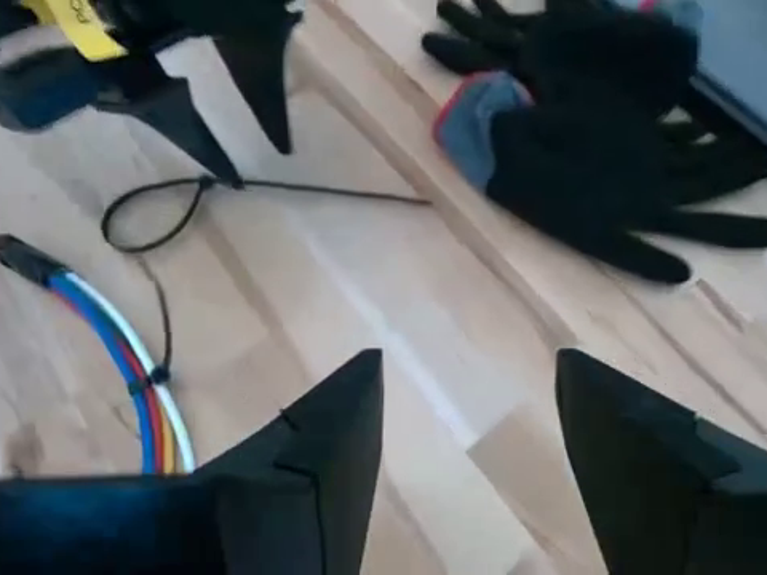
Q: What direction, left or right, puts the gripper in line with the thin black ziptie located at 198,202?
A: Left, judging by the image.
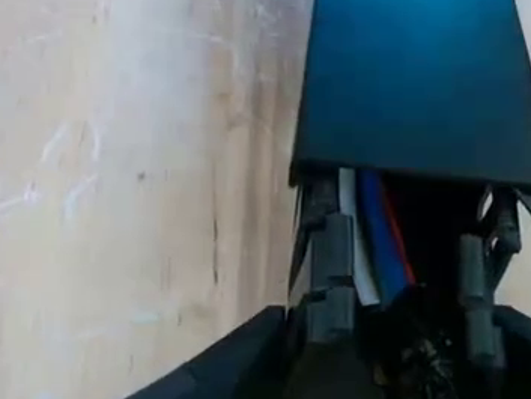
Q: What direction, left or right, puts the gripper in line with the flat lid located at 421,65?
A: Right, judging by the image.
